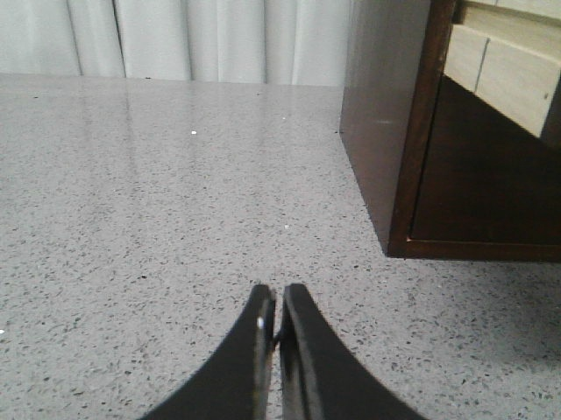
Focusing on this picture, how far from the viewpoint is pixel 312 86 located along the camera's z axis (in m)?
0.71

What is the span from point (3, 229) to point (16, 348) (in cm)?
12.1

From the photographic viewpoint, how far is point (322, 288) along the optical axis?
0.25 m

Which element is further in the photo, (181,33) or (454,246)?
(181,33)

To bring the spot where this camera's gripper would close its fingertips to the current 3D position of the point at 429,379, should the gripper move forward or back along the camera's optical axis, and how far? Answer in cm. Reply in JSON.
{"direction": "forward", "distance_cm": 7.8}

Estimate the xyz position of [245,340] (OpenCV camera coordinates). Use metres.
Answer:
(-0.007, 0.028, 0.083)

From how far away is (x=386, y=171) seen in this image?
279 millimetres

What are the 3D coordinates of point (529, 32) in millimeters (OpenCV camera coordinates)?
(84, -54, 147)

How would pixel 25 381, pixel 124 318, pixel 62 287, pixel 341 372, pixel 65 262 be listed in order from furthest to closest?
pixel 65 262 → pixel 62 287 → pixel 124 318 → pixel 25 381 → pixel 341 372

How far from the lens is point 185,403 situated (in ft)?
0.21

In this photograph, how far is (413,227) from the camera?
0.27 m

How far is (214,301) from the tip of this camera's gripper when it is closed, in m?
0.13

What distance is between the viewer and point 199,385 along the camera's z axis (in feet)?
0.23

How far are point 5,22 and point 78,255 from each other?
59.2 centimetres

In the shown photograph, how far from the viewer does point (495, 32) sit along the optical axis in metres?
0.17

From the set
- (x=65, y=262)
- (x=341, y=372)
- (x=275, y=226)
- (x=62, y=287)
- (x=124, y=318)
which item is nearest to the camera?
(x=341, y=372)

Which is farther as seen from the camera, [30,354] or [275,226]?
[275,226]

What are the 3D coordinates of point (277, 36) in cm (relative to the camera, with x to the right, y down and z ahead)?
(-0.6, -24.8, 68.7)

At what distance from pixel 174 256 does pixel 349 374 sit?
21.2cm

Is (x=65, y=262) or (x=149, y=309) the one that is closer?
(x=149, y=309)

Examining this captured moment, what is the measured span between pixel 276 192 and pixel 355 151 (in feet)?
0.28

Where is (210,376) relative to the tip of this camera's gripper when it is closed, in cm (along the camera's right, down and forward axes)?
(-1.1, -0.3, -4.5)

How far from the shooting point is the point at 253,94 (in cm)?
65.3

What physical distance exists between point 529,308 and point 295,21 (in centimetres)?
56.1

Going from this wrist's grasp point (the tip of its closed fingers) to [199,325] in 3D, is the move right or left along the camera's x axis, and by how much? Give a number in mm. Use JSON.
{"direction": "left", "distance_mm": 41}

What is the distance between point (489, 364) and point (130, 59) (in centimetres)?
67.2

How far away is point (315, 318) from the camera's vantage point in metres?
0.09
